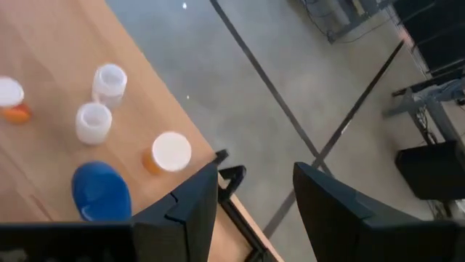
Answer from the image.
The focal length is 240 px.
1. gripper to the round white cap @ column 171, row 149: go left or go right? Answer in a sentence.
I'm going with left.
2. From what the wrist cam shows, up or down to be dead-on the tiny white-capped bottle @ column 110, row 77? Tell me briefly.
Direction: up.
3. Is the tiny white-capped bottle @ column 110, row 77 leftwards compared to the claw? True or false?
True.
4. how much further does the gripper need to advance to be level with the round white cap @ column 171, row 149
Tell me briefly.
Still 14.5 cm.
5. If we only count the gripper's forward direction, how far is the tiny white-capped bottle @ column 110, row 77 from the fingertips? Tell me briefly.
Estimated 17.2 cm.
